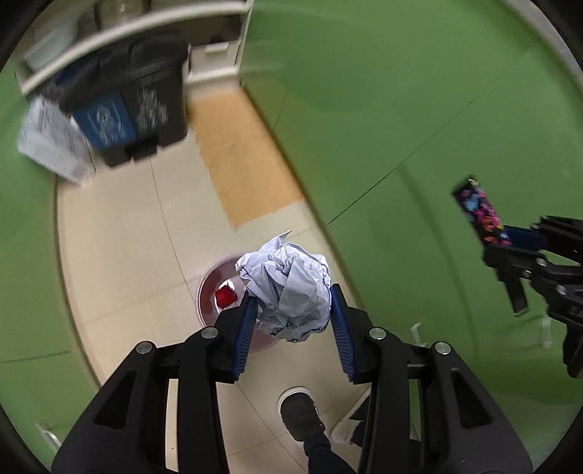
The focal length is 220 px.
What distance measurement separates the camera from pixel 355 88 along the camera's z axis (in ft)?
1.199

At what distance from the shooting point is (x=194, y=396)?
45 mm

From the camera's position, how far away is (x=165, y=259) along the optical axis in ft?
1.977

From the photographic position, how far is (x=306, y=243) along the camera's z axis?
0.736 m

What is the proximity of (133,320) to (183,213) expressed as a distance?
38.1 cm

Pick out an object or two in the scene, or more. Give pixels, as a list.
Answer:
- white bag (54, 142)
- round pinkish bin (211, 290)

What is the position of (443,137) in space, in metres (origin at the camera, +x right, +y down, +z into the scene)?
(0.233, -0.151, 0.259)

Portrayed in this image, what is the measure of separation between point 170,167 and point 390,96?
0.708 metres

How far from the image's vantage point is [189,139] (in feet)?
2.400

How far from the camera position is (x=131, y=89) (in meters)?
0.385

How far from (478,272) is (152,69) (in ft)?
2.772

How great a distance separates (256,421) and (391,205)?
2.397 ft

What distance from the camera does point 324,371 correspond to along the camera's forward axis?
24.75 inches

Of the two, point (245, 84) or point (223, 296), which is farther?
point (245, 84)

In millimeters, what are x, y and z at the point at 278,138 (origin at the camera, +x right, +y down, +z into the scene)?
(-49, -356, 766)

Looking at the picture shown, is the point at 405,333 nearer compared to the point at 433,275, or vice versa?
the point at 433,275

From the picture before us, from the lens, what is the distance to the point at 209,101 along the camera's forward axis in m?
0.805
